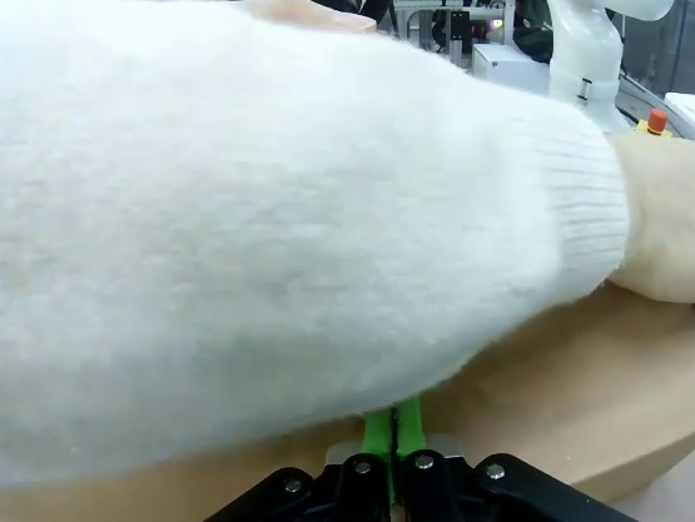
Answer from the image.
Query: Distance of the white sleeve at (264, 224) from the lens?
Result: 73 mm.
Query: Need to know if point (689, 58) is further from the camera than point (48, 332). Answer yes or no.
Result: Yes.
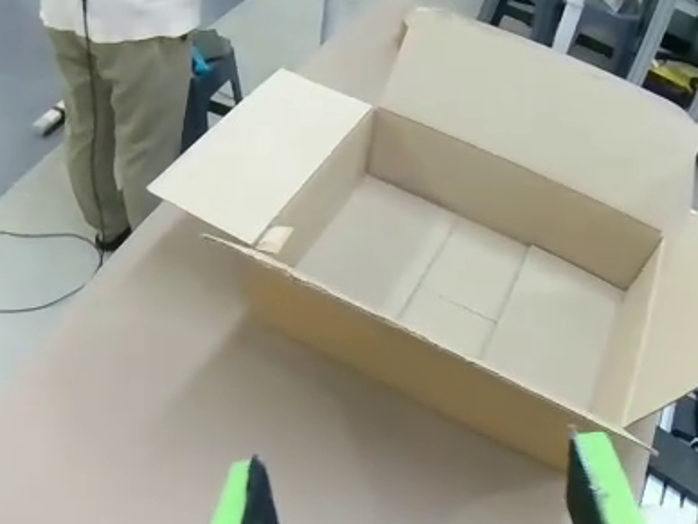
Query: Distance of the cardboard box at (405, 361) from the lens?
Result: 567 mm.
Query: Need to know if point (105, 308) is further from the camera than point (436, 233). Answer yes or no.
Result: No.
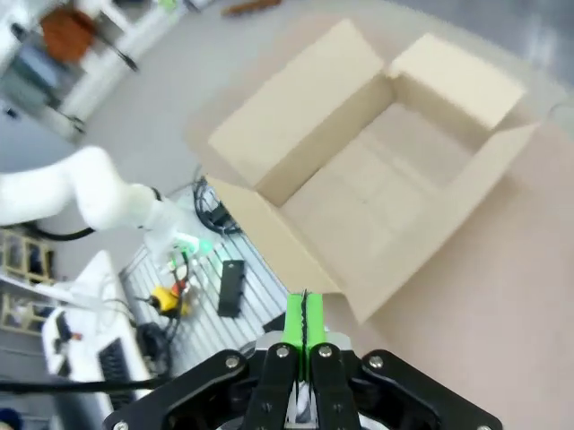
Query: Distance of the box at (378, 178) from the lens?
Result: 597 mm.
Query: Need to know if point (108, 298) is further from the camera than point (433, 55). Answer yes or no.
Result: Yes.
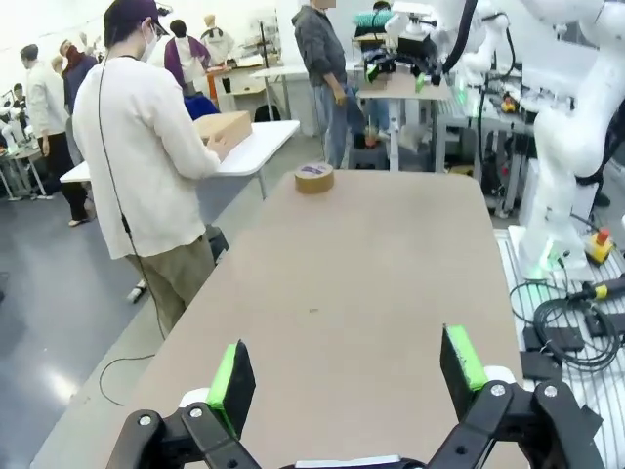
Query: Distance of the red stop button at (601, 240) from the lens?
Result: 767 mm.
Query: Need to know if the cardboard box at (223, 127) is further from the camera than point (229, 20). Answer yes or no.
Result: No.
